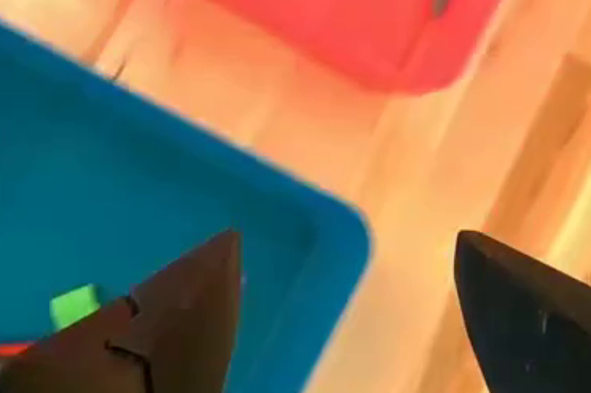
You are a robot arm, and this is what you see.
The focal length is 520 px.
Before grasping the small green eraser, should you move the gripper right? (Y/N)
N.

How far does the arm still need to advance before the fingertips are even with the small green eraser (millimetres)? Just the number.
117

